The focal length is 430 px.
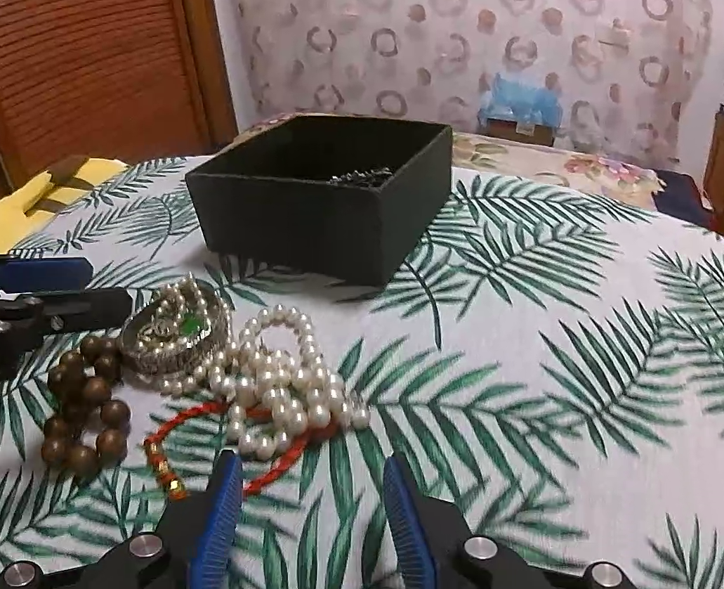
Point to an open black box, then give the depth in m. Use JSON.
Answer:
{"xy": [323, 200], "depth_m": 0.209}

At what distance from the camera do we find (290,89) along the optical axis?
6.966 ft

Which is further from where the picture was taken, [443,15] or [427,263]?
[443,15]

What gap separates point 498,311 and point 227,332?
5.25 inches

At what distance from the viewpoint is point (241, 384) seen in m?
0.167

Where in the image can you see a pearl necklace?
[288, 376]

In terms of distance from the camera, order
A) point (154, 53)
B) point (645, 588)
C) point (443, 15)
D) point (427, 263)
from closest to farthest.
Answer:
point (645, 588) → point (427, 263) → point (154, 53) → point (443, 15)

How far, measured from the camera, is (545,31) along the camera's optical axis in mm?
1571

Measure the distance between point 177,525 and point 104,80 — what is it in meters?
1.197

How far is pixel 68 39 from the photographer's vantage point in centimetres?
73.9

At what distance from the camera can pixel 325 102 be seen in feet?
6.950

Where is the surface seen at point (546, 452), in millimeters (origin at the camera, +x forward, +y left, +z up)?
(146, -72, -57)

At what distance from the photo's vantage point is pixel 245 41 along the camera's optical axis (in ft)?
6.578

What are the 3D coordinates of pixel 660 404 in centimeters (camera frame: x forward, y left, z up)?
(15.7, -13.7, -4.3)

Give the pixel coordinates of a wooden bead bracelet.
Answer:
[88,404]

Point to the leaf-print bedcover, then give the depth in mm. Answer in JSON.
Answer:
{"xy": [562, 376], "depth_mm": 175}

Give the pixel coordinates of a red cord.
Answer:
[277,469]

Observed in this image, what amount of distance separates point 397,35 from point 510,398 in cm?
207.7

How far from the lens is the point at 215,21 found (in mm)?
1861

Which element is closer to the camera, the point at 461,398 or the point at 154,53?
the point at 461,398

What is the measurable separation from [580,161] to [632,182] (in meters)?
0.174

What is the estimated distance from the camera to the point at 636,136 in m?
1.639
